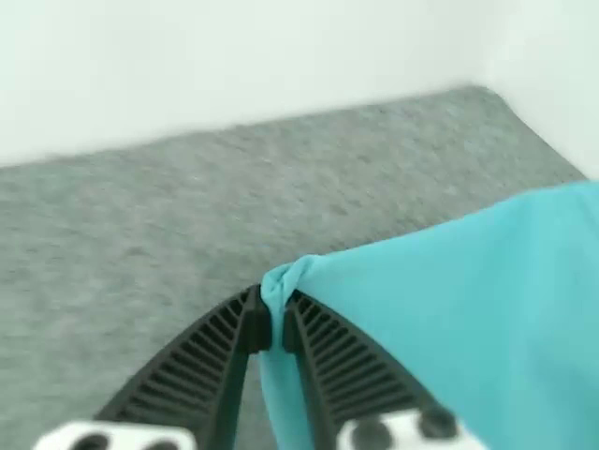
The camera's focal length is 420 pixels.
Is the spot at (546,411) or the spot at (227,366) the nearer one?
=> The spot at (227,366)
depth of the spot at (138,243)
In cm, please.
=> Approximately 20.0 centimeters
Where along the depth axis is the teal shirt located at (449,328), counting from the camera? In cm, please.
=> Approximately 17.8 centimeters
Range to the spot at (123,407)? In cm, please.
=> Approximately 8.1 centimeters
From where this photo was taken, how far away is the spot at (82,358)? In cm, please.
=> Approximately 17.5 centimeters
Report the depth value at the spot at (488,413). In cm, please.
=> Approximately 16.7 centimeters
